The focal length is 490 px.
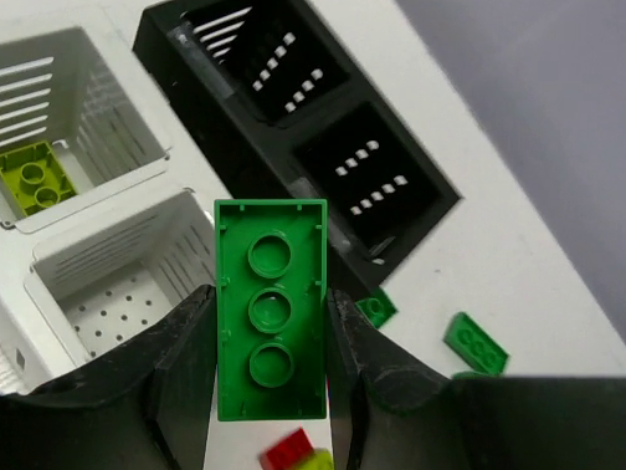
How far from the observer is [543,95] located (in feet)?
1.90

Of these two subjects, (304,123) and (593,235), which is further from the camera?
(593,235)

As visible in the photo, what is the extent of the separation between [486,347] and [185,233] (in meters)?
0.32

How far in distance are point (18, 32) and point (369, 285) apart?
0.20m

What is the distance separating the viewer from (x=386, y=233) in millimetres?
345

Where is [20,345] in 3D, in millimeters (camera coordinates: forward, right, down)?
(187, -117, 44)

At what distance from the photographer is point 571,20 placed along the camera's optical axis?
529 mm

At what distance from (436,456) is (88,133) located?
0.28 m

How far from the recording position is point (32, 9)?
35.2 centimetres

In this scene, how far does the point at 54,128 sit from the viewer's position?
0.28 metres

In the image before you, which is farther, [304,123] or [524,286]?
[524,286]

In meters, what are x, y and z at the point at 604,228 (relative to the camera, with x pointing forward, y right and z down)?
(0.592, 0.346, -0.008)

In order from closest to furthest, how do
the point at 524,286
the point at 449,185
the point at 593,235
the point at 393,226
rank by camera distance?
the point at 449,185 → the point at 393,226 → the point at 524,286 → the point at 593,235

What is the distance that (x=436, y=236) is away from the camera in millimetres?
481

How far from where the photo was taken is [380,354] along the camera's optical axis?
0.09 meters

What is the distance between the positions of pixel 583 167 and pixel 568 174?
1.9 cm

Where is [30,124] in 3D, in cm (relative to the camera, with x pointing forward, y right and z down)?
(26.4, -15.8, -6.1)

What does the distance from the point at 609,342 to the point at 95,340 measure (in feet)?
1.79

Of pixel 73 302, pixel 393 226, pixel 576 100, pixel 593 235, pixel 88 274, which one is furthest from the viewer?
pixel 593 235

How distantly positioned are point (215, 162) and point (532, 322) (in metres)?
0.39

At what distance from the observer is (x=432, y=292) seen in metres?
0.45

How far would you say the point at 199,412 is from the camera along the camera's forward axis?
0.367 feet

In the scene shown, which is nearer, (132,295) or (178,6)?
(178,6)
